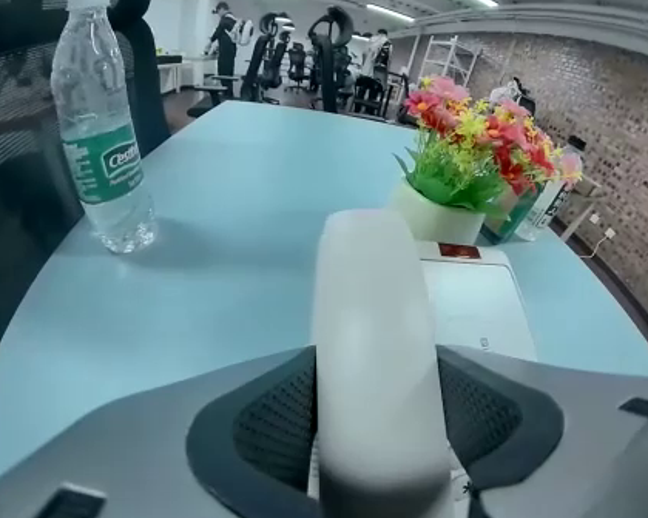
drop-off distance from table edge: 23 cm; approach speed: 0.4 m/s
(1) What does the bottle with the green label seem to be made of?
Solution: It seems to be made of clear plastic.
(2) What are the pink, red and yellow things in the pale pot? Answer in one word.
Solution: Flowers
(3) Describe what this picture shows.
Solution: A gripper holds a white object over a light blue table with a plastic bottle and a pot of colourful flowers on it, in a room with office chairs and a brick wall.
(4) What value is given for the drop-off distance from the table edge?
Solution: 23 cm
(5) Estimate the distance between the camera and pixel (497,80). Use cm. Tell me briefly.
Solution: Depth: 243 centimeters.
